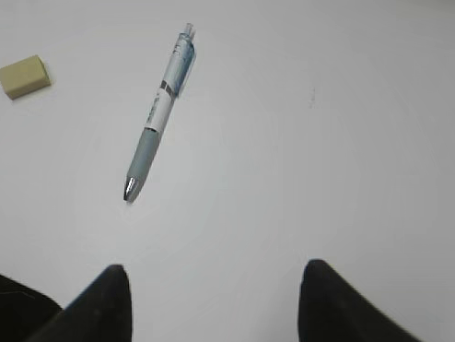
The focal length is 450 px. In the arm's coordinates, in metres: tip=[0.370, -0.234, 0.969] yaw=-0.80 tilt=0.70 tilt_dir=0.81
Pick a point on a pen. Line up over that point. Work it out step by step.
Pen: at (183, 53)
Where the gripper would land: (221, 315)
Error right in the picture ≈ -0.025 m
Error up in the picture ≈ 0.191 m
Picture right, in the arm's axes = (cos(yaw), sin(yaw)) = (cos(-0.80), sin(-0.80)) = (0.697, -0.717)
Picture up, in the arm's axes = (-sin(yaw), cos(yaw)) = (0.717, 0.697)
Move = error right × picture right + error up × picture up = -0.025 × (0.697, -0.717) + 0.191 × (0.717, 0.697) = (0.120, 0.151) m
Target = tip + move = (0.370, -0.234) + (0.120, 0.151) = (0.490, -0.083) m
Distance to move = √(0.120² + 0.151²) = 0.193 m
Lined up to begin with (within 0.02 m)? 0.193 ≥ 0.02, so no
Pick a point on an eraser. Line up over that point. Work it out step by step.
Eraser: at (23, 76)
Where the gripper would land: (221, 315)
Error right in the picture ≈ -0.142 m
Error up in the picture ≈ 0.171 m
Picture right, in the arm's axes = (cos(yaw), sin(yaw)) = (cos(-0.80), sin(-0.80)) = (0.697, -0.717)
Picture up, in the arm's axes = (-sin(yaw), cos(yaw)) = (0.717, 0.697)
Move = error right × picture right + error up × picture up = -0.142 × (0.697, -0.717) + 0.171 × (0.717, 0.697) = (0.024, 0.221) m
Target = tip + move = (0.370, -0.234) + (0.024, 0.221) = (0.394, -0.013) m
Distance to move = √(0.024² + 0.221²) = 0.222 m
Lined up to begin with (within 0.02 m)? 0.222 ≥ 0.02, so no
